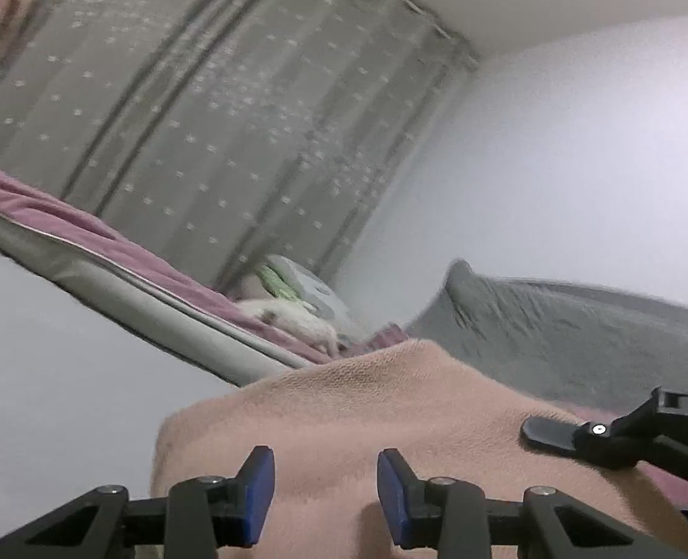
**Question:** How far away from the viewer does the spot at pixel (123, 119) sit (m)? Roughly is fine. Just the number.
**Answer:** 2.0

**Question:** How far away from the viewer does the spot at pixel (390, 49) sit (m)? Roughly is fine. Just the number.
**Answer:** 2.6

**Question:** How far away from the viewer does the spot at pixel (242, 487) sit (m)? Roughly is fine. Just the number.
**Answer:** 0.1

**Question:** How far away from the viewer does the spot at pixel (332, 271) sit (m)? Roughly is fine. Just the number.
**Answer:** 2.7

**Question:** How far away from the viewer does the spot at pixel (282, 315) sit (m)? Roughly is fine. Just the number.
**Answer:** 1.1

**Question:** How far away from the viewer does the spot at pixel (584, 124) sit (m)? Roughly is fine. Just the number.
**Answer:** 1.7

**Question:** Say the depth of the spot at pixel (246, 13). Give it in m. Roughly is fine. Just the number.
**Answer:** 2.2

**Question:** If you stretched a string from the spot at pixel (242, 487) straight to the spot at pixel (390, 49), how long would it be (m)? Roughly is fine. Just the number.
**Answer:** 2.9

